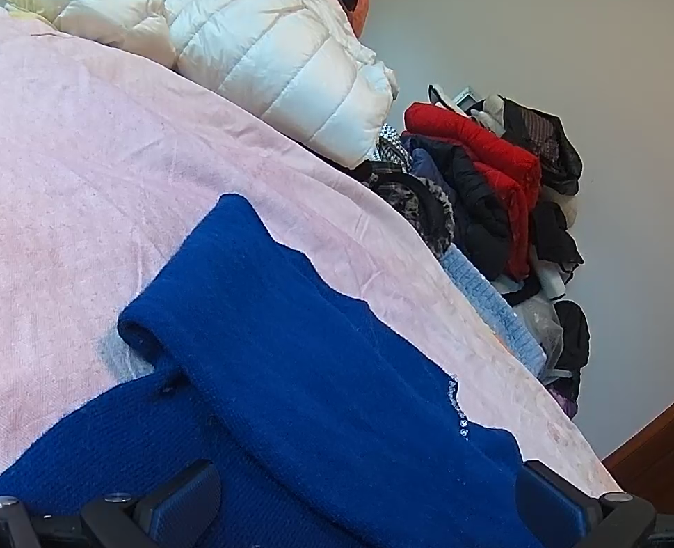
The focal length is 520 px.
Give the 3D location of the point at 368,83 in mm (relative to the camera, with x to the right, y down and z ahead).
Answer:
(37, -245, 637)

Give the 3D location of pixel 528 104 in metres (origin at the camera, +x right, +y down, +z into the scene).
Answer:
(0.866, -0.804, 2.201)

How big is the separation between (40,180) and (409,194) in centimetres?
58.2

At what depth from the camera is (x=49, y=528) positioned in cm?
7.6

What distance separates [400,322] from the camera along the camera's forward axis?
15.99 inches

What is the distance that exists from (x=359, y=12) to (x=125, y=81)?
1.917 ft

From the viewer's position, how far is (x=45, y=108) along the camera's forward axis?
238mm

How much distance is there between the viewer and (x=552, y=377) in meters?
1.877

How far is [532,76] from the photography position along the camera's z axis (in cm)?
219.9

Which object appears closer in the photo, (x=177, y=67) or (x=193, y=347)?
(x=193, y=347)

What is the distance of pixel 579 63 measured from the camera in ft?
6.922

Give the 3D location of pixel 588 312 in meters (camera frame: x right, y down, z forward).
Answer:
(1.102, 0.147, 2.091)

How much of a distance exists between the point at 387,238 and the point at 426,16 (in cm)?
230.3

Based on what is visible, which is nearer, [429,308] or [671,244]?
[429,308]

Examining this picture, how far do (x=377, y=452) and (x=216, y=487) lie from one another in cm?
8.5

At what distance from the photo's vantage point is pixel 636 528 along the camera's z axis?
72 mm

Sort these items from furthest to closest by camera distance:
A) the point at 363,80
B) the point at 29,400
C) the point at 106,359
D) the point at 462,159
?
the point at 462,159, the point at 363,80, the point at 106,359, the point at 29,400

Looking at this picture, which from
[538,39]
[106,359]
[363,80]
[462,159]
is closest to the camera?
[106,359]

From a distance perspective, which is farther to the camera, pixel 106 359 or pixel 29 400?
pixel 106 359

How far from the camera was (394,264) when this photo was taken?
50.2 centimetres

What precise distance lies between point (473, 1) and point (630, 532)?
2735 millimetres

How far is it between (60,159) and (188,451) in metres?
0.153

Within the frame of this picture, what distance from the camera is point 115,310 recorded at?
16.9cm
